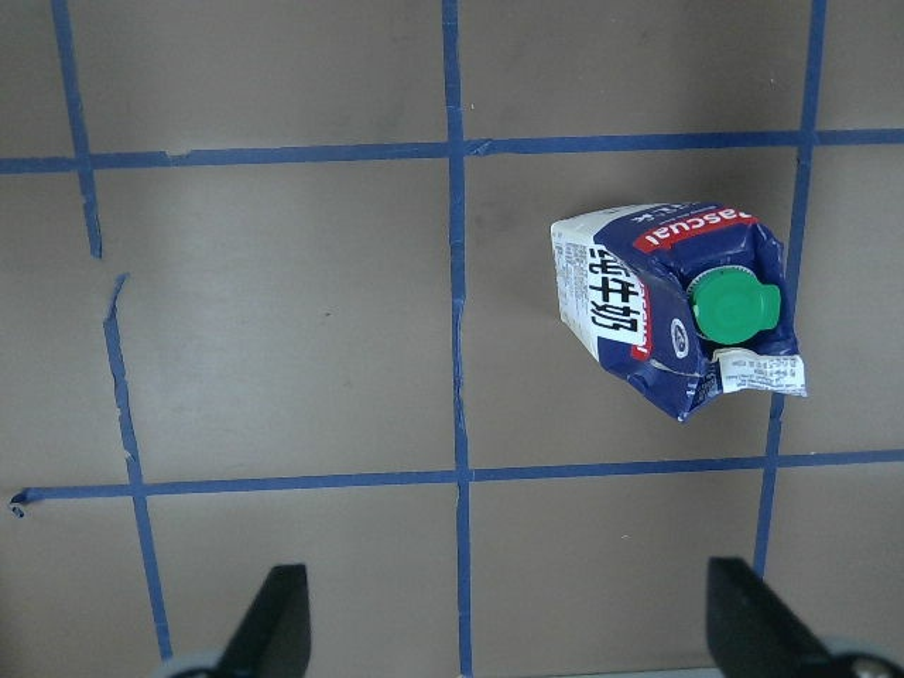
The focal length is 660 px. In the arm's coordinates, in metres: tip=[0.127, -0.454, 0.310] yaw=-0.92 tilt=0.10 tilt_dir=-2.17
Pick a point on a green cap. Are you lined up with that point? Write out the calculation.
Green cap: at (736, 307)
Going straight down, the gripper lands at: (458, 331)
Gap right in the picture ≈ 0.110 m
Gap up in the picture ≈ 0.044 m
Picture right, in the arm's axes = (cos(yaw), sin(yaw)) = (cos(-0.92), sin(-0.92)) = (0.606, -0.796)
Picture up, in the arm's axes = (-sin(yaw), cos(yaw)) = (0.796, 0.606)
Move = gap right · picture right + gap up · picture up = 0.110 · (0.606, -0.796) + 0.044 · (0.796, 0.606) = (0.102, -0.061) m
New position = tip + move = (0.127, -0.454) + (0.102, -0.061) = (0.229, -0.515) m
Length of the move = √(0.102² + (-0.061)²) = 0.119 m
Lined up (within 0.02 m)? 0.119 ≥ 0.02, so no
